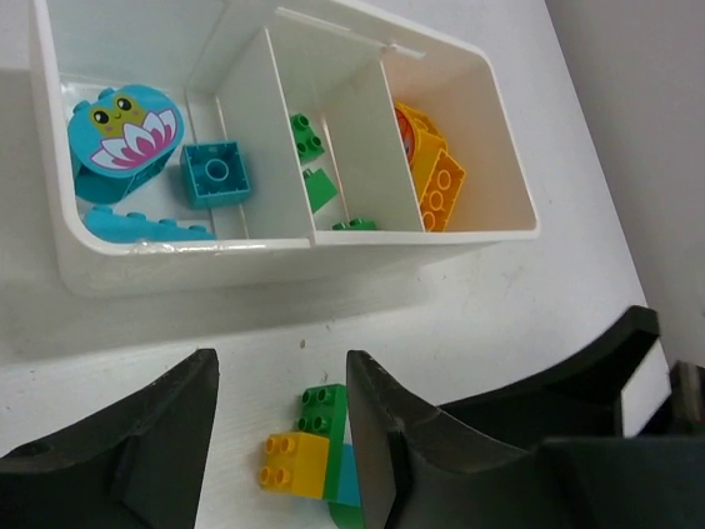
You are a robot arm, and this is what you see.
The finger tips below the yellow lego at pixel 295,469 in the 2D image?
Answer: No.
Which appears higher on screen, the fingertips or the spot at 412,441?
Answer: The fingertips.
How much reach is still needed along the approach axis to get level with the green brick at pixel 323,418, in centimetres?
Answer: 4.1 cm.
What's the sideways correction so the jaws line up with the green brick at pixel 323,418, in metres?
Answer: Right: 0.015 m.
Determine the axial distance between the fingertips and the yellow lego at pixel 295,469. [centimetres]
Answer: 1.1 cm.
